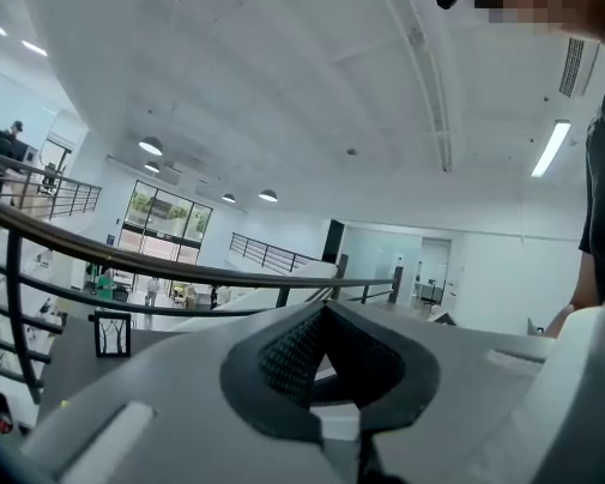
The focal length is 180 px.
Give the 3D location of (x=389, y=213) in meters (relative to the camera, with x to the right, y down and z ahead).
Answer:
(1.967, -0.605, 3.721)

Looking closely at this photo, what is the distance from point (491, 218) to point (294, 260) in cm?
492.5

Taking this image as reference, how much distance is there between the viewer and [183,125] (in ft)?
12.204

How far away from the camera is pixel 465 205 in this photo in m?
2.669

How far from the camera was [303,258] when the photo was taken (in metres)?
5.268

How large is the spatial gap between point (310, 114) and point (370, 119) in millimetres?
1136

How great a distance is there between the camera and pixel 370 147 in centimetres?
335.7

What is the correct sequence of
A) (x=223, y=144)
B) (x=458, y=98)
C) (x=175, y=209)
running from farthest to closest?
(x=175, y=209) > (x=223, y=144) > (x=458, y=98)

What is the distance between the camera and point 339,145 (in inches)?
142.63

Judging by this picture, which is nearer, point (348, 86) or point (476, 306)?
point (348, 86)

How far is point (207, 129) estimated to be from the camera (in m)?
3.854

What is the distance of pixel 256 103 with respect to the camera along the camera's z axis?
286.1 cm

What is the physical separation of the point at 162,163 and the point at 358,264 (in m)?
7.126

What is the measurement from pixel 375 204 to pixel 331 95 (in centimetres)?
258.0

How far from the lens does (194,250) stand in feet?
21.318

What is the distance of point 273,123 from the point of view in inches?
133.80

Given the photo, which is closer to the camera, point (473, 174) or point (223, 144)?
point (473, 174)

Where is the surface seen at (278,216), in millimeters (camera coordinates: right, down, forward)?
(-821, -863, 6065)

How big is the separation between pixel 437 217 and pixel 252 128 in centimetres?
459.0

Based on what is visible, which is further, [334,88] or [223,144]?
[223,144]

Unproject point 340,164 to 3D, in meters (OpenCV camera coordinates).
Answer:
(1.008, -2.069, 4.444)

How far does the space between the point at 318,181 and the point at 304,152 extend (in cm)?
103.4

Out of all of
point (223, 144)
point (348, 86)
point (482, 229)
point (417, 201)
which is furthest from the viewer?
point (223, 144)
